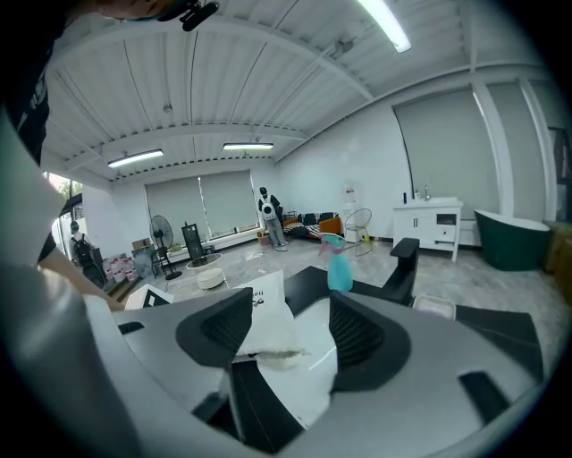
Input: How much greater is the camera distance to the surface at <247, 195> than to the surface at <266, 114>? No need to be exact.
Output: 8 ft.
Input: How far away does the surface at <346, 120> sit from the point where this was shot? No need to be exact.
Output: 8 ft.
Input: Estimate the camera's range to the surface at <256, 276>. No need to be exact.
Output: 7 ft.
